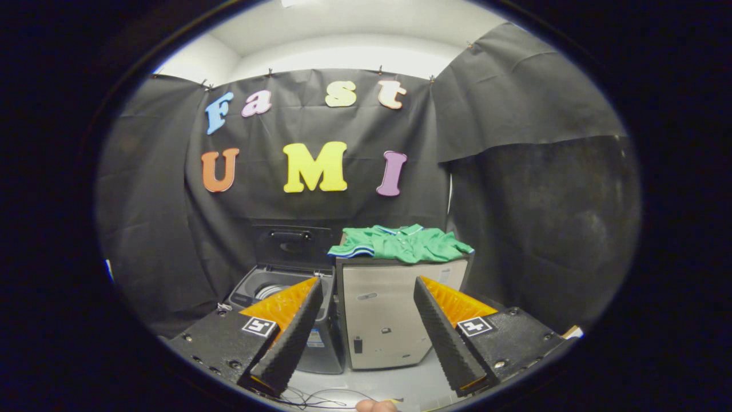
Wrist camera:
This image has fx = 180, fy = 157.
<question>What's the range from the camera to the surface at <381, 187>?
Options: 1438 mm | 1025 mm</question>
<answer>1025 mm</answer>
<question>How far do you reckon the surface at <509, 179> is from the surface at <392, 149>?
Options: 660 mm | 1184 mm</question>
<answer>660 mm</answer>
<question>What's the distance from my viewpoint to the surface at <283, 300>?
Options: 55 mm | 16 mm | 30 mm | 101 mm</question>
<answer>101 mm</answer>
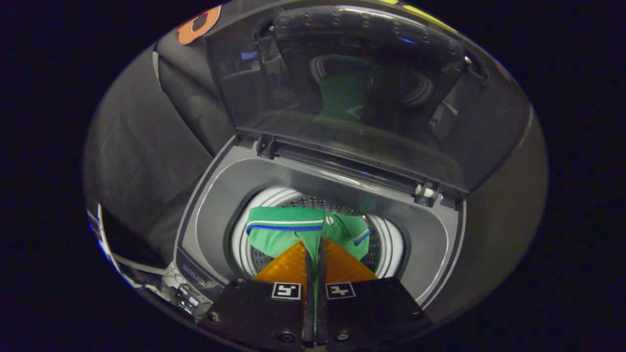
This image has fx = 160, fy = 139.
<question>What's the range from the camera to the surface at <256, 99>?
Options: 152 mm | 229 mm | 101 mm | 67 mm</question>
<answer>152 mm</answer>
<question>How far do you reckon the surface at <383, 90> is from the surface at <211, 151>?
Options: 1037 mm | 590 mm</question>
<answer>1037 mm</answer>
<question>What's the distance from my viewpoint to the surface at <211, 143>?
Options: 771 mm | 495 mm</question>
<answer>771 mm</answer>
